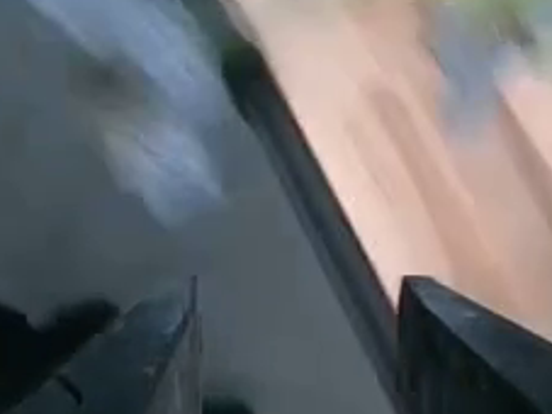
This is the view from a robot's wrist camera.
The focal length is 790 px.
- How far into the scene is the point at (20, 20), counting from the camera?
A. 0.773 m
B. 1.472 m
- B
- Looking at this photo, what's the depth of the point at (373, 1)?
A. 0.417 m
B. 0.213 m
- A
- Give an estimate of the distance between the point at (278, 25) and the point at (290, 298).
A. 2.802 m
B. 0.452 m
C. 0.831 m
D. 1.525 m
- C
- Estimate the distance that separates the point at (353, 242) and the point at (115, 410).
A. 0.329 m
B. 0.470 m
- A
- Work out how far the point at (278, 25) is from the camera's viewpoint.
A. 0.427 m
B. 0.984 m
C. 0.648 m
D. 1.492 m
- A
